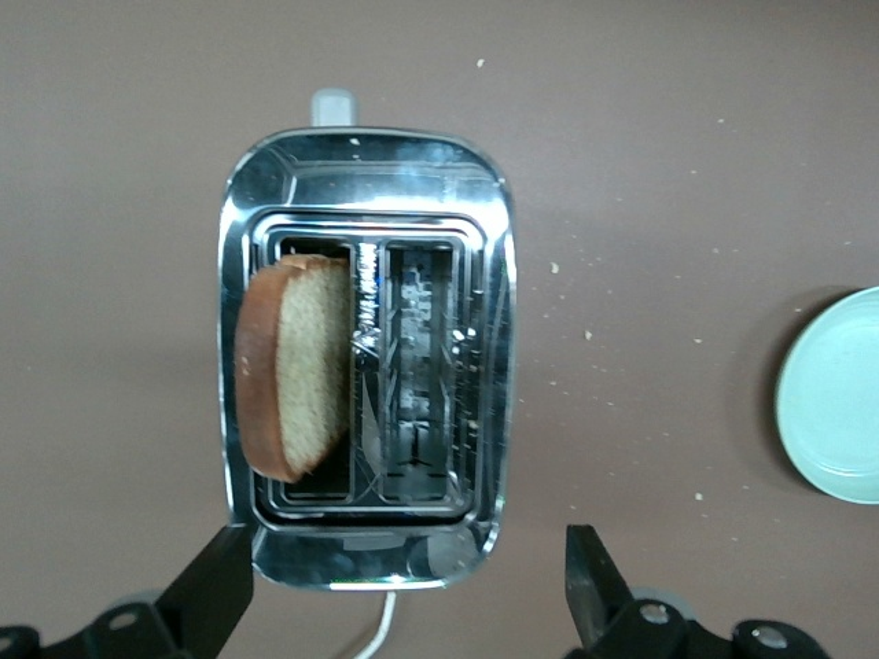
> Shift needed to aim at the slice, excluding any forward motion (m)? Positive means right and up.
-0.058, 0.062
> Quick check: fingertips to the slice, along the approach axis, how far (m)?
0.084
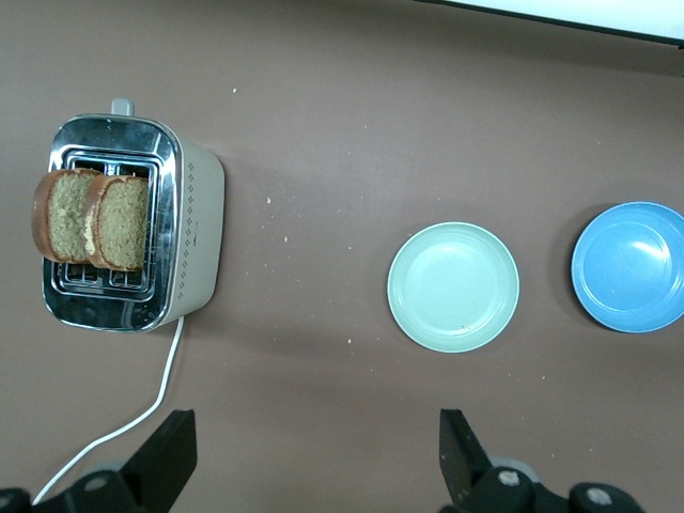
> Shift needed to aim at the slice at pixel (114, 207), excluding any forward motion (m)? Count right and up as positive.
-0.239, 0.095
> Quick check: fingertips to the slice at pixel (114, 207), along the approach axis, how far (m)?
0.288
